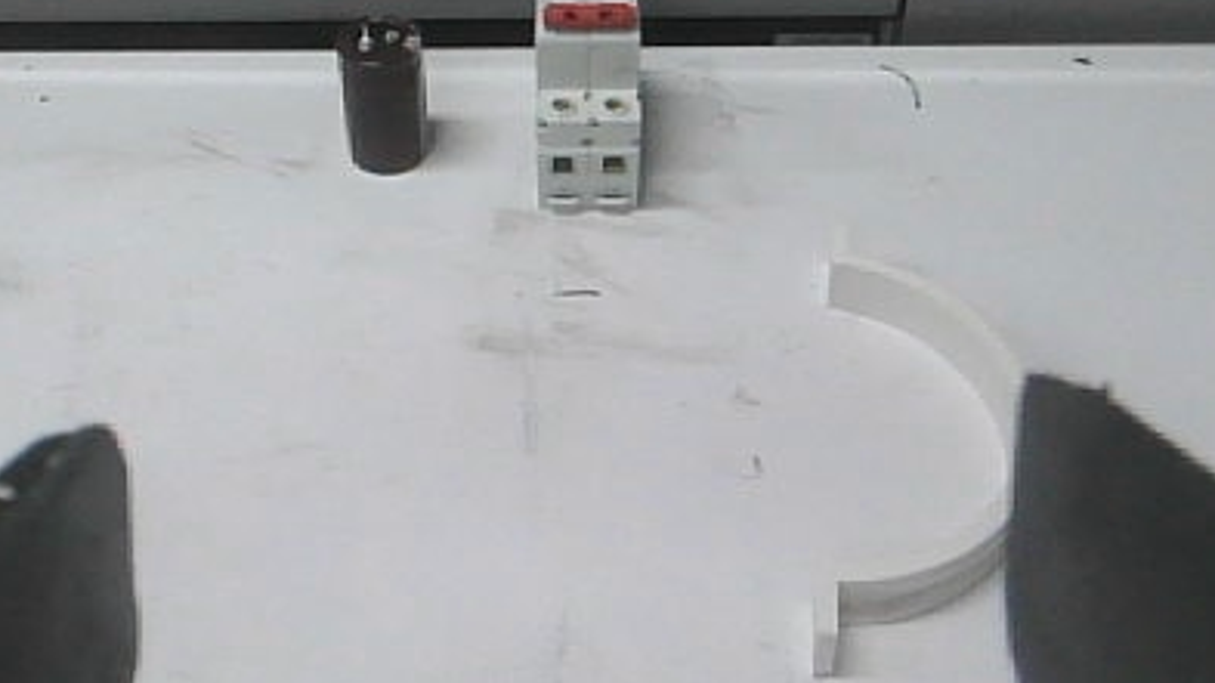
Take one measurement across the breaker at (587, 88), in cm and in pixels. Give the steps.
Physical size ≈ 3.4 cm
Opposite edges: (539, 88), (638, 88)
Apparent size = 638 − 539 = 99 px
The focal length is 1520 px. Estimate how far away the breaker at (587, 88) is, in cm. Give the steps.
Depth = focal length × physical size / apparent size = 1520 × 3.4 / 99 = 52.2 cm
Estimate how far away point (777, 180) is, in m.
0.545
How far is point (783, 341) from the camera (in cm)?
48.8
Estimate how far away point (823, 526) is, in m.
0.433
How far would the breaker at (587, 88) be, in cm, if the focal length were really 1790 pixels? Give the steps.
Depth = focal length × physical size / apparent size = 1790 × 3.4 / 99 = 61.5 cm
